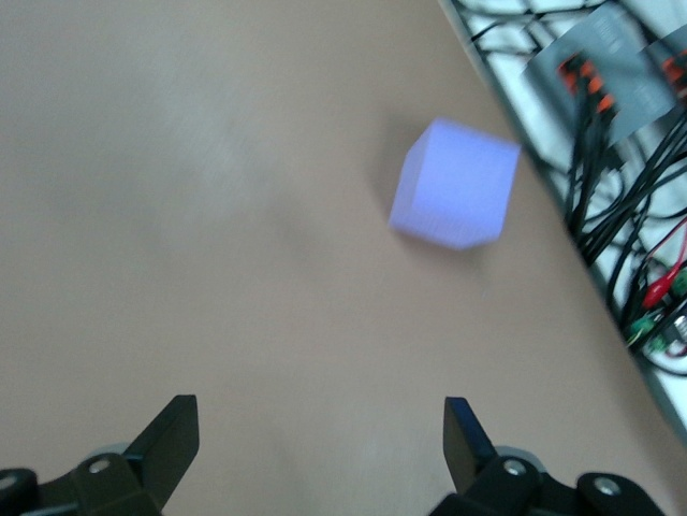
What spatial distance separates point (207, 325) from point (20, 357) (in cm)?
12.0

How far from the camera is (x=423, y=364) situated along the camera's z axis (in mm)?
311

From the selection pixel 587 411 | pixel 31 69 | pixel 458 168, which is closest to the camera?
pixel 458 168

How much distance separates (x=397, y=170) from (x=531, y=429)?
225 mm

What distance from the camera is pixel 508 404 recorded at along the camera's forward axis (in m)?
0.319

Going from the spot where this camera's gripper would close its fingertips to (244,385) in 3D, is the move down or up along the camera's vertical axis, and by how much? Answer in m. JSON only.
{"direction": "down", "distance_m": 0.024}

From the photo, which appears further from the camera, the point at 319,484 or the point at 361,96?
the point at 361,96

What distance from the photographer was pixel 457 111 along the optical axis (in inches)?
13.01

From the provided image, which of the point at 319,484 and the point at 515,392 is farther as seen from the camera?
the point at 515,392

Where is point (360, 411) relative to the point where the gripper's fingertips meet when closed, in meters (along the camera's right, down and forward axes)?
(0.020, 0.045, 0.137)

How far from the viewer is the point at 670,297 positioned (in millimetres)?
335

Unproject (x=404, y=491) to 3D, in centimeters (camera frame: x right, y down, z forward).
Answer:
(4.2, 16.7, 30.2)

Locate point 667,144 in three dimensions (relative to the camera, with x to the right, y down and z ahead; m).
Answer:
(0.238, -0.088, 0.306)

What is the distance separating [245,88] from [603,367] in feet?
1.163

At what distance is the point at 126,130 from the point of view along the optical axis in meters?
0.291

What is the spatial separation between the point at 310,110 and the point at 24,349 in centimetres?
25.6

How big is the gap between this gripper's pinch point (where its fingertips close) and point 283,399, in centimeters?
13.9

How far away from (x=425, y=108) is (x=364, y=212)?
9.8cm

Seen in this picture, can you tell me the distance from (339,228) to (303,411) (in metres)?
0.134

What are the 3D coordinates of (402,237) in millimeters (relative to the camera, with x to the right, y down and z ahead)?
(42, -19, 316)

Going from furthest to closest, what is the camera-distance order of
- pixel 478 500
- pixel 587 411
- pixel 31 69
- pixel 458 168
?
pixel 587 411 → pixel 31 69 → pixel 458 168 → pixel 478 500

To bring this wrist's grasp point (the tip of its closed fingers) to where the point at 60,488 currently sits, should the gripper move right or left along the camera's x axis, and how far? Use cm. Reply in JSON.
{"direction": "left", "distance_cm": 6.0}

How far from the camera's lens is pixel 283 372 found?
0.295m

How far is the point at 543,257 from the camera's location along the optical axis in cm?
33.2

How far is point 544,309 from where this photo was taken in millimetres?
329

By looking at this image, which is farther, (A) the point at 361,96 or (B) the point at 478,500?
(A) the point at 361,96

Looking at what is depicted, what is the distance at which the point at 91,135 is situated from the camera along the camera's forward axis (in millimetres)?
287
